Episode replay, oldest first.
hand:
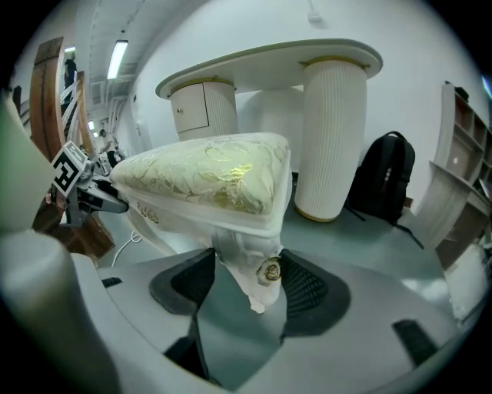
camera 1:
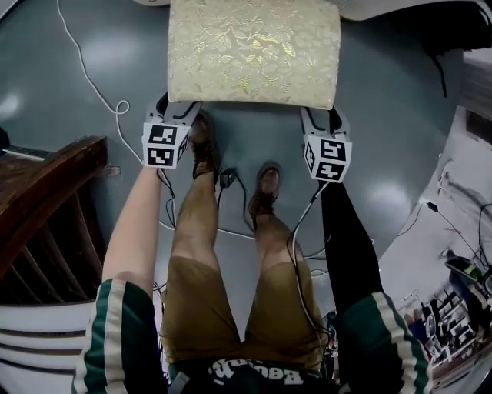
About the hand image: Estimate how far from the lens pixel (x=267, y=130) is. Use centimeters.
61.3 centimeters
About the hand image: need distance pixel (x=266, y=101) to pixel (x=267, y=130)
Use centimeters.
16.6 centimeters
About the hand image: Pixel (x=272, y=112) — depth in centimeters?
54.8 centimeters
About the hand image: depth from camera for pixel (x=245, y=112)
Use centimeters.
58.7 centimeters
